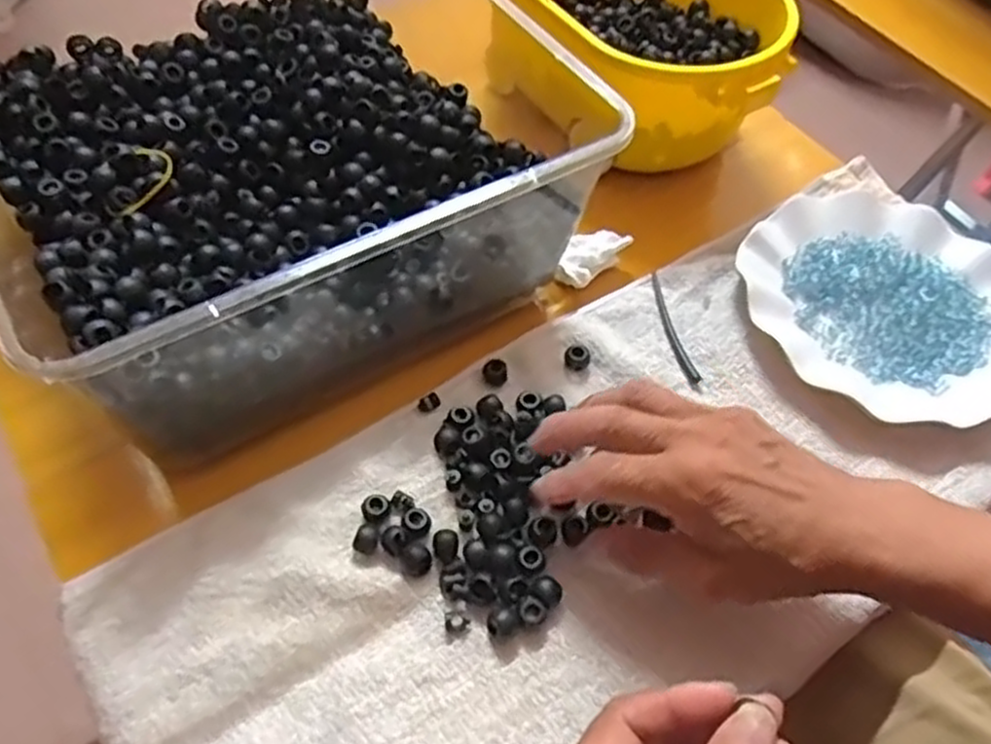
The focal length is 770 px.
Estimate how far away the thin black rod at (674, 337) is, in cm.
49.4
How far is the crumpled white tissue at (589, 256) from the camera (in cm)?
50.5
